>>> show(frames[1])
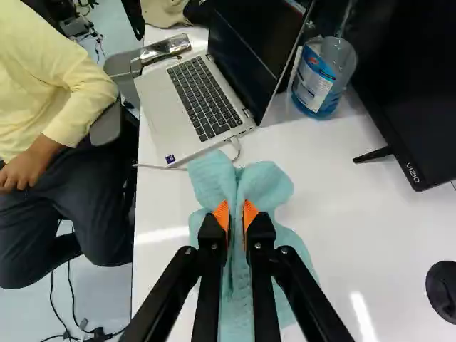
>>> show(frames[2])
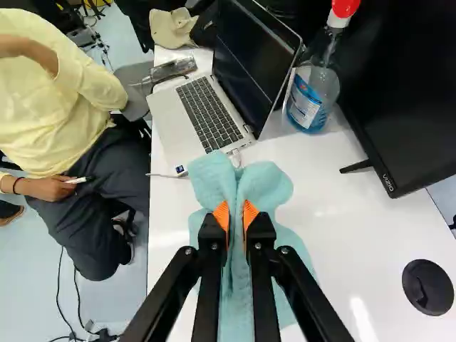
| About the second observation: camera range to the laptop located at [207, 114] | 47.6 cm |
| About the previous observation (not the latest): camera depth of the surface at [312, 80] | 32.0 cm |
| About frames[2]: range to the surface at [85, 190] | 61.6 cm |
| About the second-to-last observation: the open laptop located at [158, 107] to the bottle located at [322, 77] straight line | 36.8 cm |
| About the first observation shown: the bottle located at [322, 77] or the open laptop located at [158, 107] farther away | the open laptop |
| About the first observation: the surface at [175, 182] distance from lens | 35.5 cm |
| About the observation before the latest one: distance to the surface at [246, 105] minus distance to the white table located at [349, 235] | 11.7 cm |
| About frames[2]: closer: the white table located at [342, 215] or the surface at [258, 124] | the white table located at [342, 215] |
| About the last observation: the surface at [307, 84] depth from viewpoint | 34.2 cm |
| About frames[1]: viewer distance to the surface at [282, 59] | 27.4 cm |
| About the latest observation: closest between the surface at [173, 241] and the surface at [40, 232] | the surface at [173, 241] |
